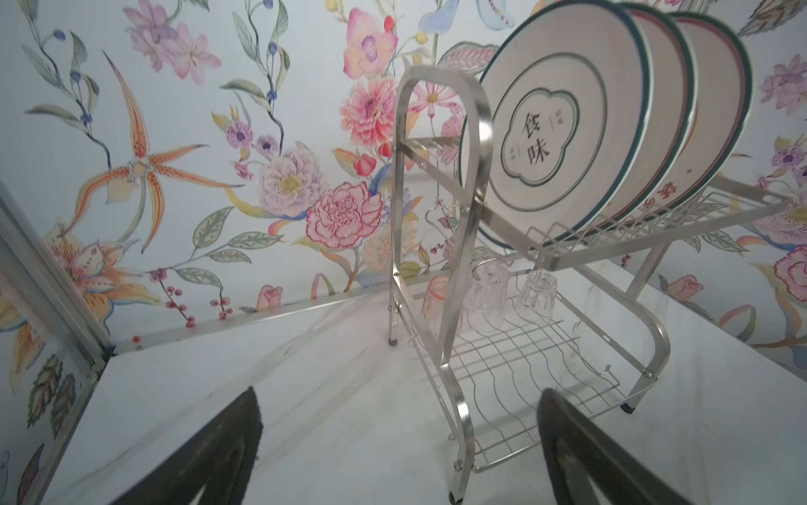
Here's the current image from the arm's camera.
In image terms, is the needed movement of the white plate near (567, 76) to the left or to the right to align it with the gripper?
left
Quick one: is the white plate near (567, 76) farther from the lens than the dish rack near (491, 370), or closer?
closer
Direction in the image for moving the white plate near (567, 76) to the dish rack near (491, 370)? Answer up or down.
down
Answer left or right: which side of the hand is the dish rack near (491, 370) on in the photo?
right
